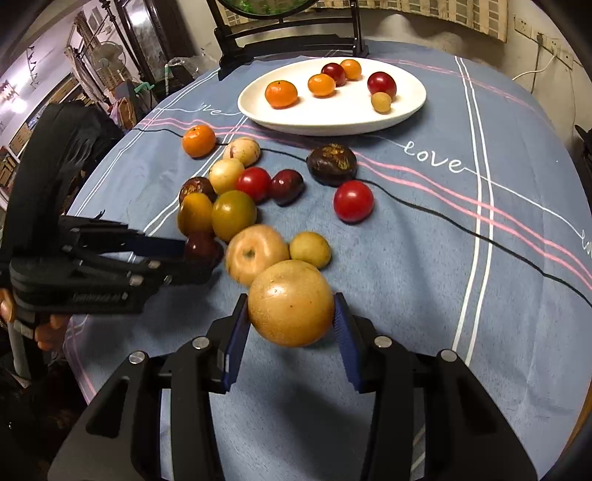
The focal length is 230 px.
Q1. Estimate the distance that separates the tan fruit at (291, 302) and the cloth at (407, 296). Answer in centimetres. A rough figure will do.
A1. About 8 cm apart.

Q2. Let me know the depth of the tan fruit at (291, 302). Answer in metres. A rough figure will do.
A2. It's about 0.10 m away.

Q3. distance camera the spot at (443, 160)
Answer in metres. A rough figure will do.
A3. The camera is 0.18 m from the spot at (443, 160).

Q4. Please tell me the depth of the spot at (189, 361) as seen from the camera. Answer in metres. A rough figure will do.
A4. Somewhere near 0.06 m.

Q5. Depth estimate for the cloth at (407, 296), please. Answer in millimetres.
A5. Close to 135 mm.

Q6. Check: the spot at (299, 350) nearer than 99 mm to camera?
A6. No

